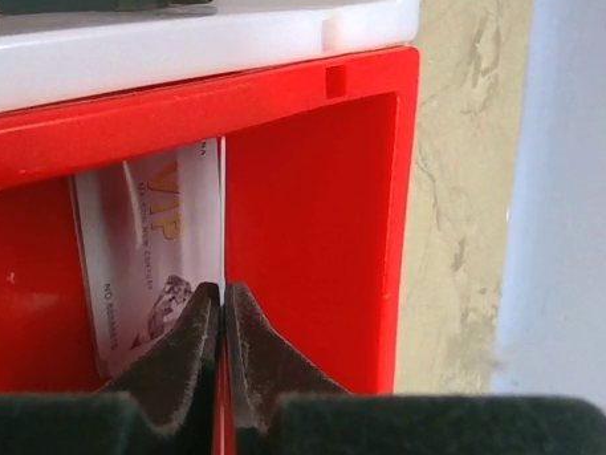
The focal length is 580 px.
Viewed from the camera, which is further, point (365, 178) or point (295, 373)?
point (365, 178)

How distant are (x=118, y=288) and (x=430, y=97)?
202 mm

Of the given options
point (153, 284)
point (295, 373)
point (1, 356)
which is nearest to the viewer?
point (295, 373)

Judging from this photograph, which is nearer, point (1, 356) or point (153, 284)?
point (1, 356)

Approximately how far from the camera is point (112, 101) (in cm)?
9.2

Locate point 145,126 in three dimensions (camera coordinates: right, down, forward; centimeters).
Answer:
(-2.7, -1.7, 9.6)

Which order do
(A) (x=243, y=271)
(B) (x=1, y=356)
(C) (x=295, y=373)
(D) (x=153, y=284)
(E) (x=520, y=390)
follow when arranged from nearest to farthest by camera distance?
(C) (x=295, y=373), (B) (x=1, y=356), (D) (x=153, y=284), (A) (x=243, y=271), (E) (x=520, y=390)

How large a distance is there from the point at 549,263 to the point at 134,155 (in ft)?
1.423

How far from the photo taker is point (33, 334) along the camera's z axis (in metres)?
0.169

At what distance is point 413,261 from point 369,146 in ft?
0.638

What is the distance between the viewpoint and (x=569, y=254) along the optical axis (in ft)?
1.504

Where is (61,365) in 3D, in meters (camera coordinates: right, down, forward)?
(-0.079, 0.045, 0.179)

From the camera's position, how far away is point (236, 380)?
8.3cm

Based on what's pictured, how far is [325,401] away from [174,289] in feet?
0.534

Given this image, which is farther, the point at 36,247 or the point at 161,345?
the point at 36,247

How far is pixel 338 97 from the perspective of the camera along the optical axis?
13.2 cm

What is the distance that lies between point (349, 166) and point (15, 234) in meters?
0.098

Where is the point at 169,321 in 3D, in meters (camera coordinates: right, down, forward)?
(-0.046, 0.032, 0.193)

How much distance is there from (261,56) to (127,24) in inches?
1.21

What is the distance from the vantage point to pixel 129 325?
187 millimetres

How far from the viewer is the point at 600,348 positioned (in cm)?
46.6

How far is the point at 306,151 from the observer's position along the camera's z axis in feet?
0.572

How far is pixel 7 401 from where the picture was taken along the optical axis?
3.2 centimetres
